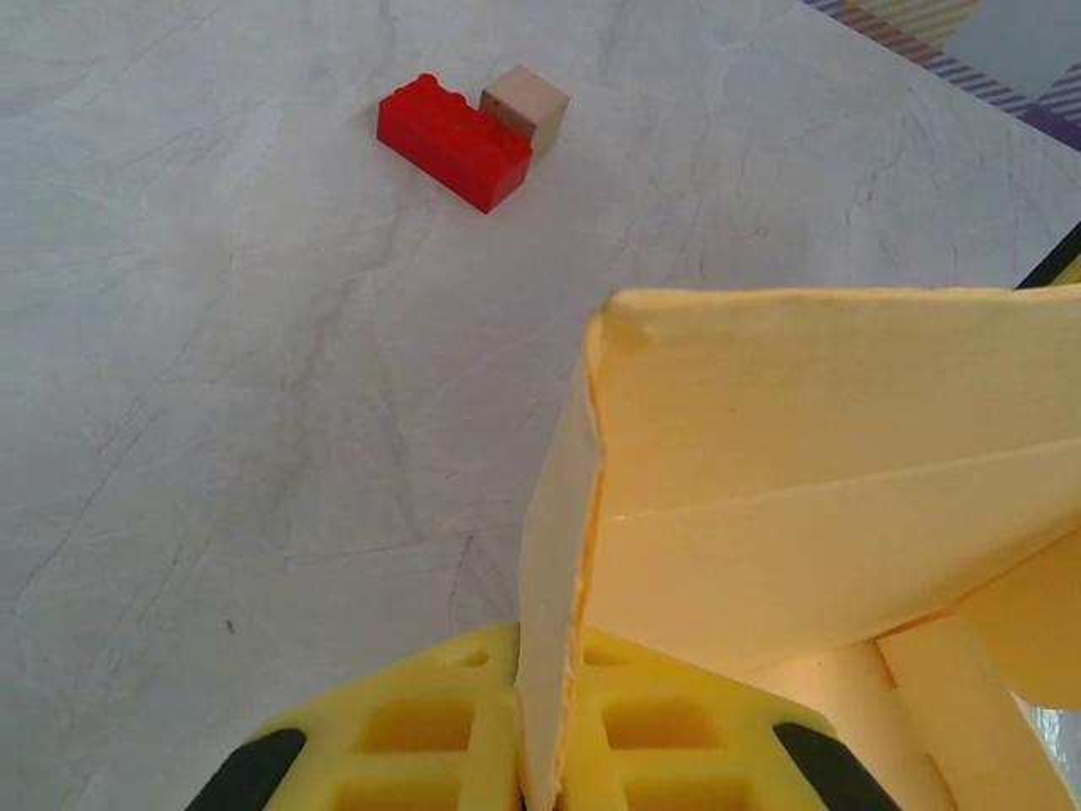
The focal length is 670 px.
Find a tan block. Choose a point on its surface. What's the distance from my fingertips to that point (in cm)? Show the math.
Where the fingertips would meet: at (536, 658), depth ≈ 9.3 cm
Tan block: at (527, 105), depth ≈ 29.1 cm
Forward = object depth - fingertip depth = 29.1 - 9.3 = 19.8 cm
Right of the fingertips ≈ -0.2 cm
Down from the fingertips ≈ -16.8 cm
Distance = sqrt(forward^2 + right^2 + down^2) = sqrt(19.8^2 + (-0.2)^2 + (-16.8)^2) = 26.0 cm
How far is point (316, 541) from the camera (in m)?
0.208
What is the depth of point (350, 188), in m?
0.282
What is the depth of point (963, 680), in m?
0.202
